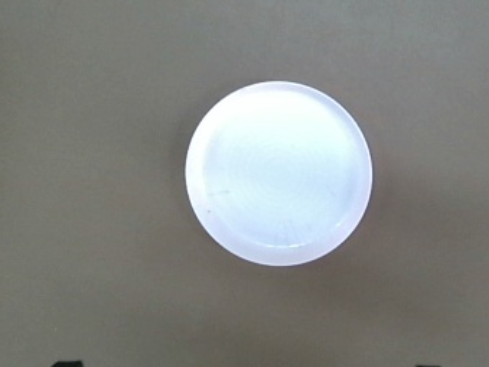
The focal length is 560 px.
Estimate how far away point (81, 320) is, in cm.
61.5
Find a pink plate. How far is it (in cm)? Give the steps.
Pixel: (280, 174)
Opposite edges: (212, 107), (344, 239)
Size in the image = √((344 - 212)² + (239 - 107)²) = 187 px
Real size ≈ 18.4 cm
Depth = focal length · real size / size in the image = 560 · 18.4 / 187 = 55.1 cm
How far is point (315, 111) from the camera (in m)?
0.55
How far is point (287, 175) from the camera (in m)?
0.56
